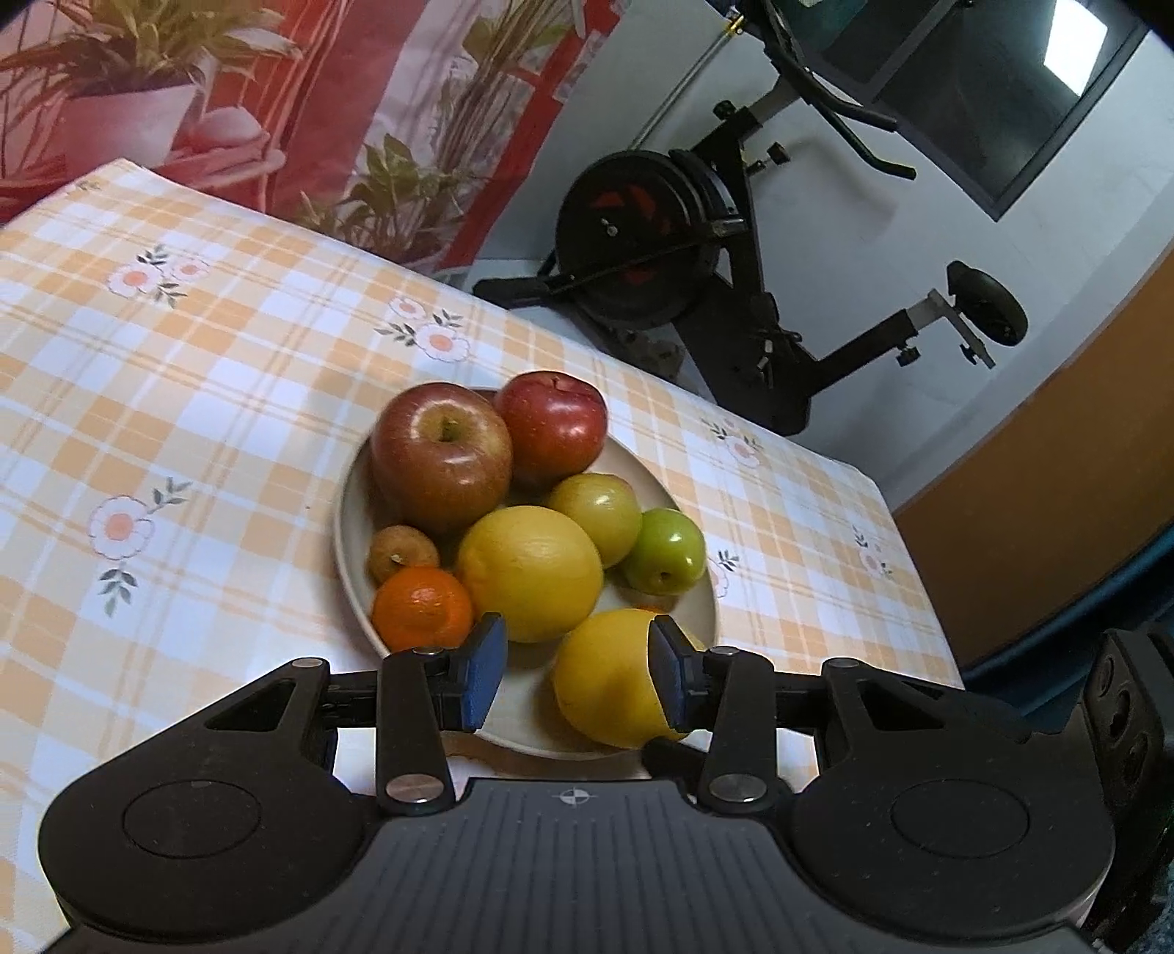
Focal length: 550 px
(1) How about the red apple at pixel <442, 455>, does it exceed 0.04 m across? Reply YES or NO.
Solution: YES.
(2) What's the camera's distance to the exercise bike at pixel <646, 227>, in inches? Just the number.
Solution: 47.6
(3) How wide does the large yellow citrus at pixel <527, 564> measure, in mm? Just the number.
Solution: 53
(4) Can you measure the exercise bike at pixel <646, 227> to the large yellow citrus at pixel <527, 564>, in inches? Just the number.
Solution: 48.4
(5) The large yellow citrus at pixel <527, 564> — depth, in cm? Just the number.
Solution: 20.1
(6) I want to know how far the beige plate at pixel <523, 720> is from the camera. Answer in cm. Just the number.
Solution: 21.3
